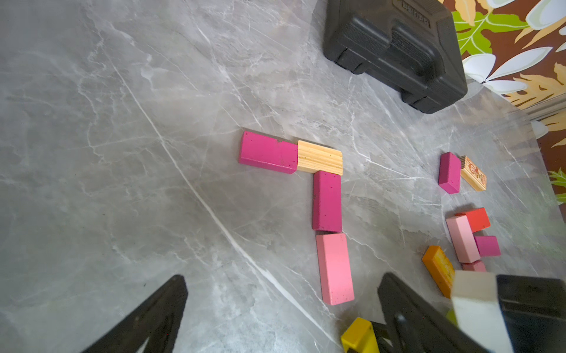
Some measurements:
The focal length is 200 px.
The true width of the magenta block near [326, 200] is three centimetres.
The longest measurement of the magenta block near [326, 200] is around six centimetres.
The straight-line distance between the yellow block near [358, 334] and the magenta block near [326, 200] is twelve centimetres.
